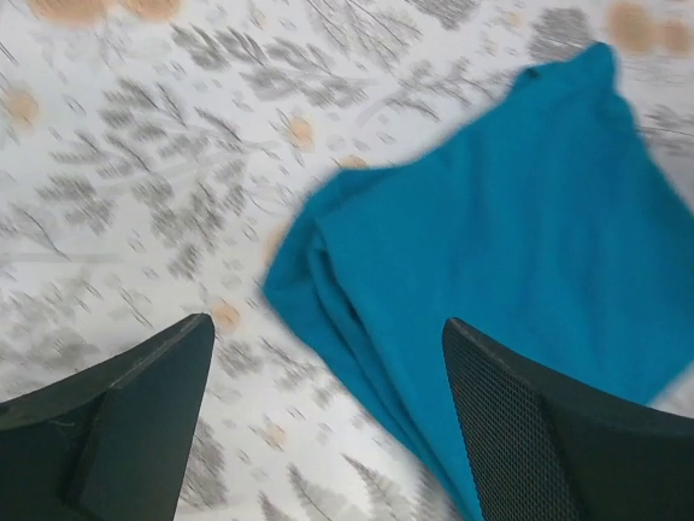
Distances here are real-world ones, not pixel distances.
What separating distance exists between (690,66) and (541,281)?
212 mm

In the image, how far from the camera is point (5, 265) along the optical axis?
8.39 inches

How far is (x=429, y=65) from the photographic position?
11.43 inches

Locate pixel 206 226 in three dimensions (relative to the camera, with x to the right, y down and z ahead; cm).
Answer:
(-7.2, -1.8, 24.1)

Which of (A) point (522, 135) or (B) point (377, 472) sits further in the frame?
(A) point (522, 135)

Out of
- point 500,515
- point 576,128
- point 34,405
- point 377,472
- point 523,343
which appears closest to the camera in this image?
point 34,405

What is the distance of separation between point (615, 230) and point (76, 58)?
32.7 centimetres

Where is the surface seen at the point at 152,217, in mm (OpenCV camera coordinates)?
(-98, -22, 234)

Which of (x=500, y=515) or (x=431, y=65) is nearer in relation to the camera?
(x=500, y=515)

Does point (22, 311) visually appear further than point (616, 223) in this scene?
No

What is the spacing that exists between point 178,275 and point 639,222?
0.286m

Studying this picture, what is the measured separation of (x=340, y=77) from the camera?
273mm

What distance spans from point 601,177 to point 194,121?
0.249 m

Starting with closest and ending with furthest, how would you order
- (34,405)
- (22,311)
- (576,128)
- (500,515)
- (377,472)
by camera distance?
(34,405) < (500,515) < (22,311) < (377,472) < (576,128)

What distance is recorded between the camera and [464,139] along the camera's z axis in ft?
0.925

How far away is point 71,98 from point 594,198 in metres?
0.305

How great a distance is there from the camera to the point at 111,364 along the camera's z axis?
98 millimetres

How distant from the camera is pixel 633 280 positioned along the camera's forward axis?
307 millimetres

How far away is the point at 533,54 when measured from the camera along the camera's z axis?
0.314 metres

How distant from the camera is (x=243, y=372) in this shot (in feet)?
0.781

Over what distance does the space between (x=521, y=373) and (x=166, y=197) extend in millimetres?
198

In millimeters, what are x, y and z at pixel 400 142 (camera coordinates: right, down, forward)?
(31, -68, 278)

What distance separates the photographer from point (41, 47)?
22.9 cm
